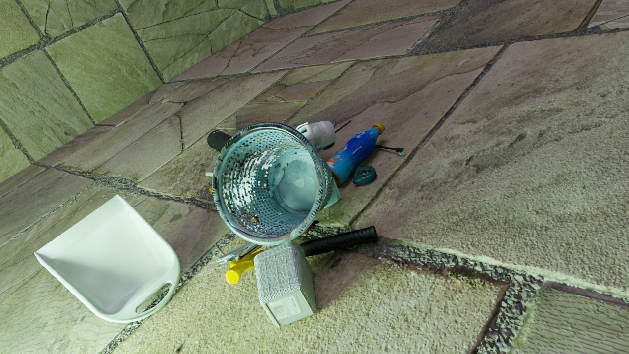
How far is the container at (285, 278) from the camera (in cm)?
80.1
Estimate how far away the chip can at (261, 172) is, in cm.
105.7
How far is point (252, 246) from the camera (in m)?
0.948
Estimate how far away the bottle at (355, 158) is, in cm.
113.2
